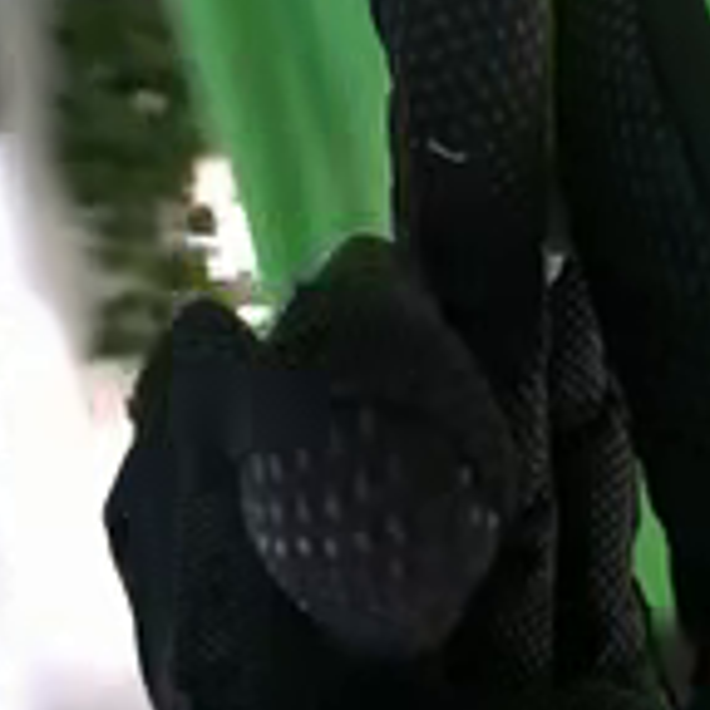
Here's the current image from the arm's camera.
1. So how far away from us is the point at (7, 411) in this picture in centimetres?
272 centimetres
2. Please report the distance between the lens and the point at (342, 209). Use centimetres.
135 centimetres
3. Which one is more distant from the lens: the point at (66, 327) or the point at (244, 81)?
the point at (66, 327)
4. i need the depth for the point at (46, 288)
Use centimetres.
261 centimetres
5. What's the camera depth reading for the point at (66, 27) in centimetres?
259 centimetres
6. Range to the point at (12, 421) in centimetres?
273 centimetres
